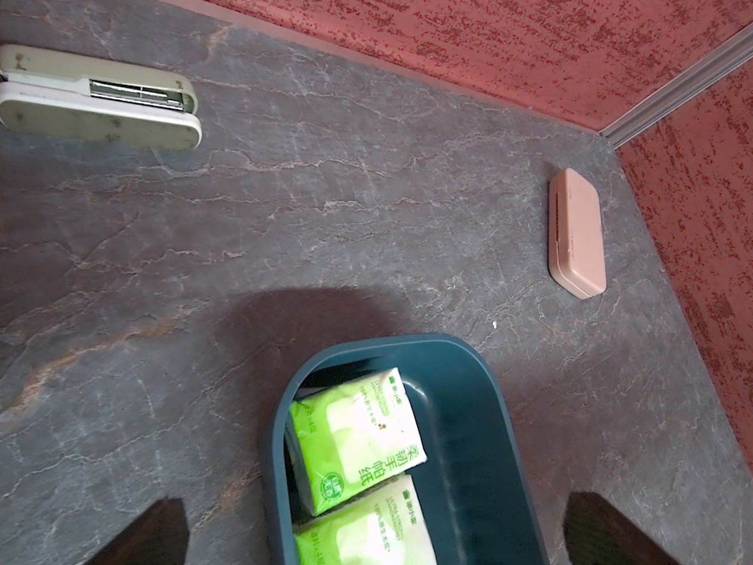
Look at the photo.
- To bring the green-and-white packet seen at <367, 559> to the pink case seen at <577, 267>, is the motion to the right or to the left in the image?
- right
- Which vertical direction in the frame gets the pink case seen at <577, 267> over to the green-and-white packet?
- down
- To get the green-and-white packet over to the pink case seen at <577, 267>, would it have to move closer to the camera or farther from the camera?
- farther
